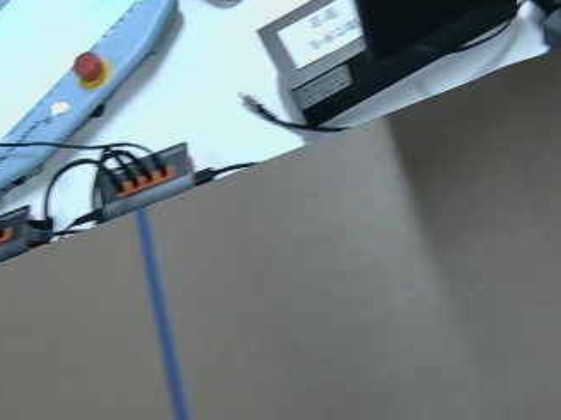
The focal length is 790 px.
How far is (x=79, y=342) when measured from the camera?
24.03 inches

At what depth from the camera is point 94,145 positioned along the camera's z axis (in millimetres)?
702

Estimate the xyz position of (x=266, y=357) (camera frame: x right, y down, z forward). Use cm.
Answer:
(-1.0, 10.5, 55.7)

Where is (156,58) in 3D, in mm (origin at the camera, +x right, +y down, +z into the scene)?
(-113, -137, 727)

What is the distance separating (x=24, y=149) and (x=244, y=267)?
258 millimetres

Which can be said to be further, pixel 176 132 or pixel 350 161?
pixel 176 132

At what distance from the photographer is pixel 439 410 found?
1.657 feet

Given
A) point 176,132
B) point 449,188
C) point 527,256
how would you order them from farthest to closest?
point 176,132
point 449,188
point 527,256

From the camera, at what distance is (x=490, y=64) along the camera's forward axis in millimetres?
637

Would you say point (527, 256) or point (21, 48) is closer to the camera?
point (527, 256)

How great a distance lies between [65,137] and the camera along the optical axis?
71.0 cm

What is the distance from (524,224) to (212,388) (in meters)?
0.247

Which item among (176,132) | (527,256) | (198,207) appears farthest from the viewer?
(176,132)

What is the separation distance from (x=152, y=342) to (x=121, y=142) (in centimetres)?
19.6

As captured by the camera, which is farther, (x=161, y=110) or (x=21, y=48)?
(x=21, y=48)

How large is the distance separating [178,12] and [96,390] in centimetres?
35.5

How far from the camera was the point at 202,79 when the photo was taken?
2.293 feet

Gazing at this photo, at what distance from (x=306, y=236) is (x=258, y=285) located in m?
0.051

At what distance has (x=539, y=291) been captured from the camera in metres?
0.517

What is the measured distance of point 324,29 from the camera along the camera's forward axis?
66.4 cm

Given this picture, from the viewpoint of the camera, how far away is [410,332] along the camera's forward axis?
0.532m

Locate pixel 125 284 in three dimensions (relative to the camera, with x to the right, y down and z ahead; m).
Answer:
(-0.122, 0.058, 0.619)

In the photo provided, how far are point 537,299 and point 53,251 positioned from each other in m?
0.383
